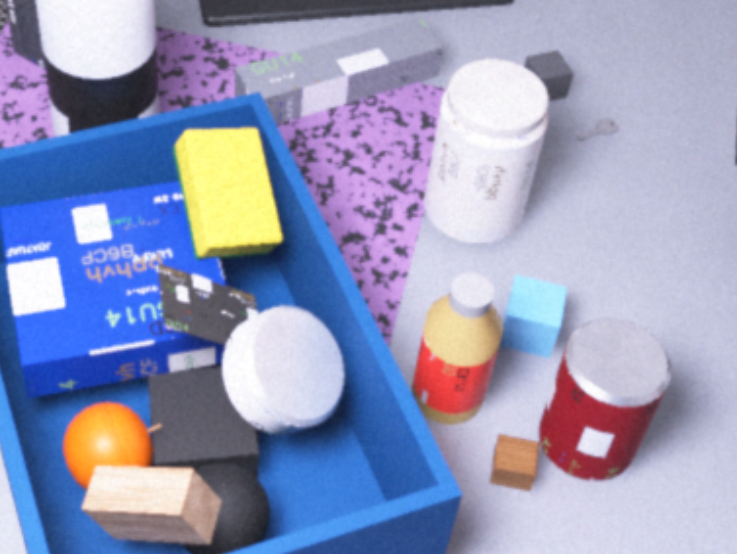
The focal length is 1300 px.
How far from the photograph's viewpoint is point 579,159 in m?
1.18

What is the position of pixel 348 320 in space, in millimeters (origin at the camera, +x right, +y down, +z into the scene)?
(-14, 30, 915)

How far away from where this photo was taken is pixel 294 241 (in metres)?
1.00

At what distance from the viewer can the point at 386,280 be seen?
107.2 cm

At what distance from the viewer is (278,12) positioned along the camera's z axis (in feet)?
4.12

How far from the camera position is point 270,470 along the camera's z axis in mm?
949

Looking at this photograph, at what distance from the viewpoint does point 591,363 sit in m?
0.91

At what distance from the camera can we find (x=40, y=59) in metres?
1.18

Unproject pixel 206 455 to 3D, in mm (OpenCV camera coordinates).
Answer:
(-113, 123, 906)

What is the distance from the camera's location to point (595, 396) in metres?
0.89

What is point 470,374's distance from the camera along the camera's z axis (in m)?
0.94
